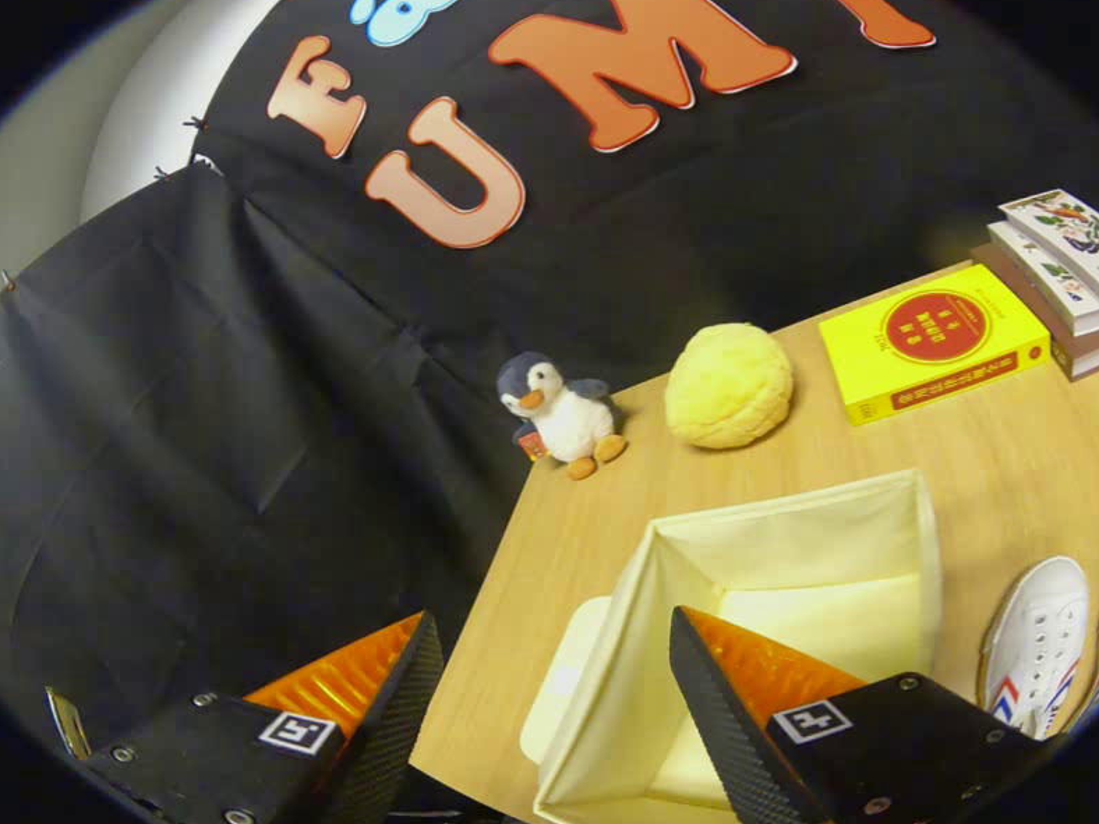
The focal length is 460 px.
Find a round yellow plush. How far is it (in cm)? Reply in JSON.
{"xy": [730, 386], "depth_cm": 48.2}
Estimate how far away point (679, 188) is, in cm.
58.9
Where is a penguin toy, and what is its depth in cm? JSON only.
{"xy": [561, 414], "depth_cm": 68.0}
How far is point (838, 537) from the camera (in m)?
0.259
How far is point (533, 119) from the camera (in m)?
0.560
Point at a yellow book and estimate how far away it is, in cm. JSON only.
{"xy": [929, 342], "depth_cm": 36.4}
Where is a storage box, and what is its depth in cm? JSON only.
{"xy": [791, 548], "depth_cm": 28.9}
